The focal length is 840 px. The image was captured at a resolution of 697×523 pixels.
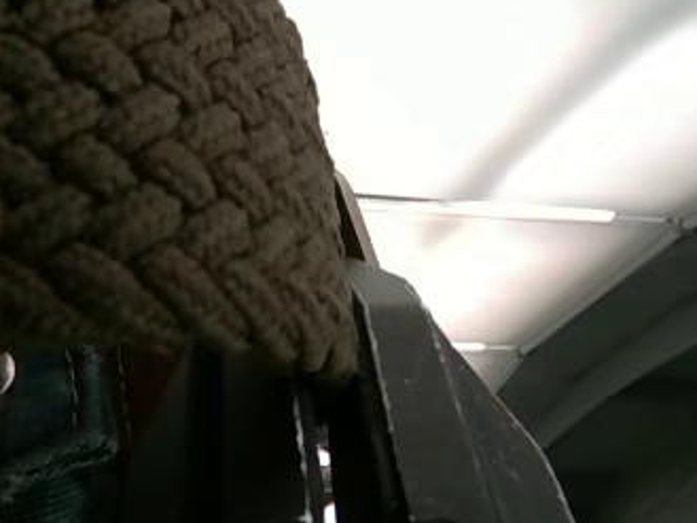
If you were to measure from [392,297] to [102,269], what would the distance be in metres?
0.032

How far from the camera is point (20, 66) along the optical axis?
5.8cm

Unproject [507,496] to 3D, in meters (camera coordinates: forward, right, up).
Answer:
(0.067, 0.012, -0.018)

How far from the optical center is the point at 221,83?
67 mm

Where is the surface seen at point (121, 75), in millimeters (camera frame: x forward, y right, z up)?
(61, -17, 14)

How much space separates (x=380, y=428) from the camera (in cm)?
7.0

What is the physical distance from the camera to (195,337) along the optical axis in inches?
2.38

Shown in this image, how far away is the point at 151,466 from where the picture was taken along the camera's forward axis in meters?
0.068

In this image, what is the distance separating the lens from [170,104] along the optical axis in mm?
63

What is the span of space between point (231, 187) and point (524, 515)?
0.110 feet

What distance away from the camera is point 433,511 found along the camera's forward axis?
6.4cm

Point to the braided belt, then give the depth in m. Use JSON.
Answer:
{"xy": [128, 132], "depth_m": 0.060}

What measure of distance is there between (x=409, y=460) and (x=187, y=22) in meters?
0.039

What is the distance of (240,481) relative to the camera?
6.5 cm
